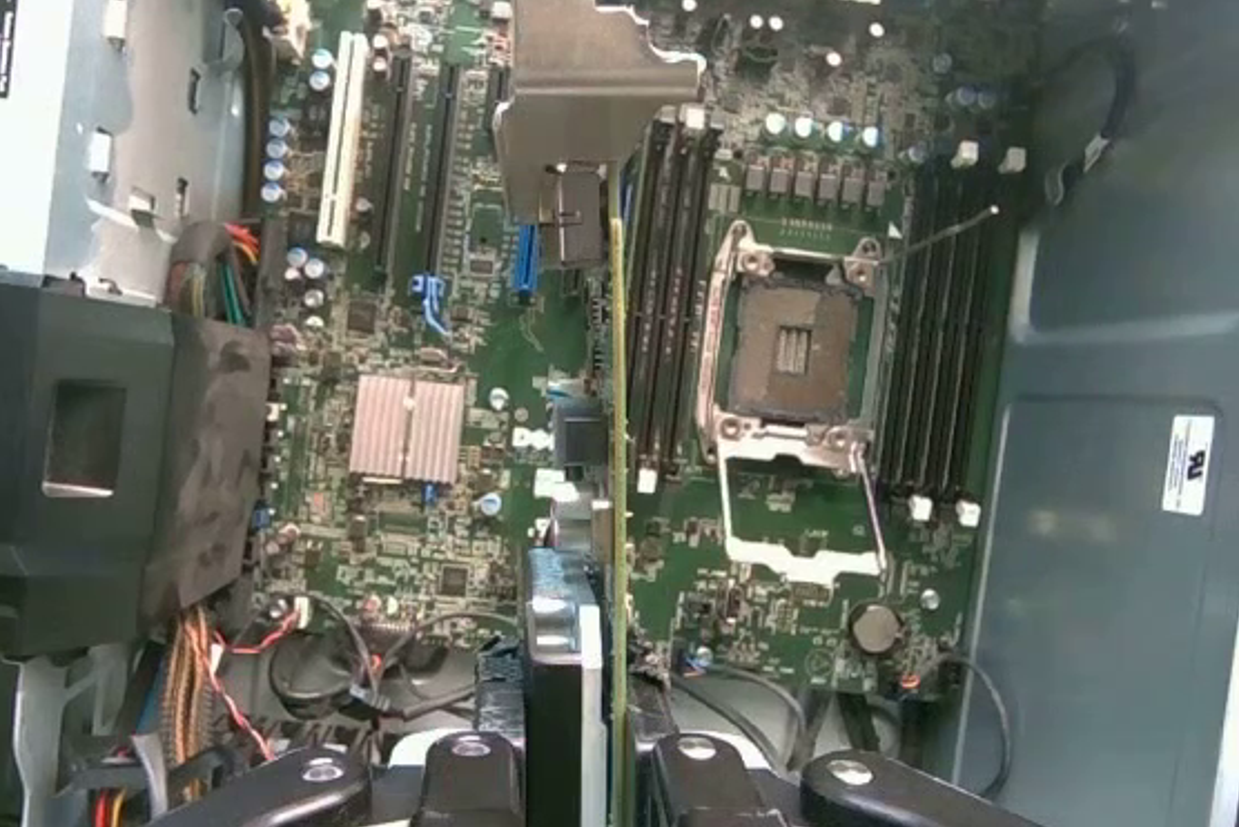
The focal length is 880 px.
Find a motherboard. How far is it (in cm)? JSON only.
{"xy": [812, 353], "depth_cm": 37.2}
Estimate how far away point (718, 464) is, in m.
0.355
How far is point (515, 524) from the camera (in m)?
0.374
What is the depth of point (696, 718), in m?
0.381
